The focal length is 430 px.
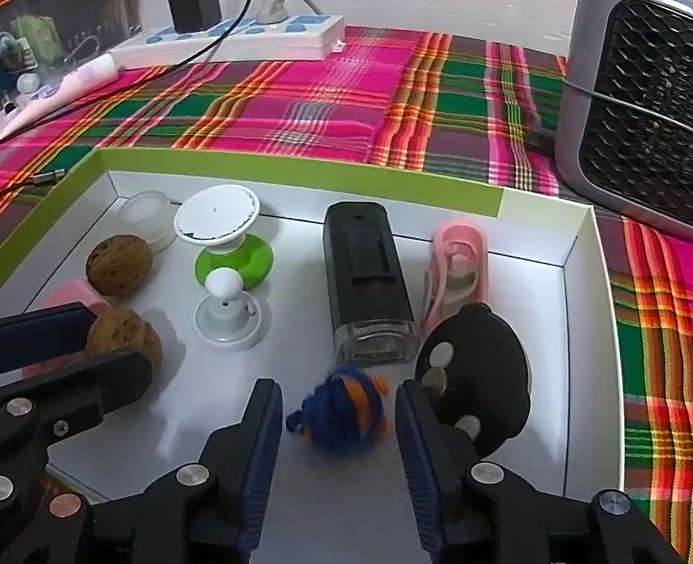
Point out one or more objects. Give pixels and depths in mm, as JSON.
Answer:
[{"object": "white tray", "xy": [583, 305], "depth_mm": 140}]

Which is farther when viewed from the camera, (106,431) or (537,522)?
(106,431)

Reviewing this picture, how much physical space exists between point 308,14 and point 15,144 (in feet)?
1.072

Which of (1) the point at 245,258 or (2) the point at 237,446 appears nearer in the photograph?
(2) the point at 237,446

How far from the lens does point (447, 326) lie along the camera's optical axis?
13.2 centimetres

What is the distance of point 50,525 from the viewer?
0.178 ft

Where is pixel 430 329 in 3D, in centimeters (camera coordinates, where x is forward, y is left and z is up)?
(13.9, -2.7, -1.6)

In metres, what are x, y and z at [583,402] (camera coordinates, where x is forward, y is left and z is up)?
(0.120, -0.076, -0.038)

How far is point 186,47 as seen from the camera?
35.6 centimetres

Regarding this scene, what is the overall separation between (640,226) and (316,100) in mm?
223

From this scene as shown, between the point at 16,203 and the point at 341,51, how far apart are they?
0.988 ft

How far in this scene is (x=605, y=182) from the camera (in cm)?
18.2

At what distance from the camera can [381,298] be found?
0.457 feet

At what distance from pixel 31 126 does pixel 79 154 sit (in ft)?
0.423

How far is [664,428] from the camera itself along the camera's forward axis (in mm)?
120

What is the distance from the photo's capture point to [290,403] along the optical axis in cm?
13.8

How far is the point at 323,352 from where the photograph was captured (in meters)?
0.151

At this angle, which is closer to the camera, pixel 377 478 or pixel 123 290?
pixel 377 478
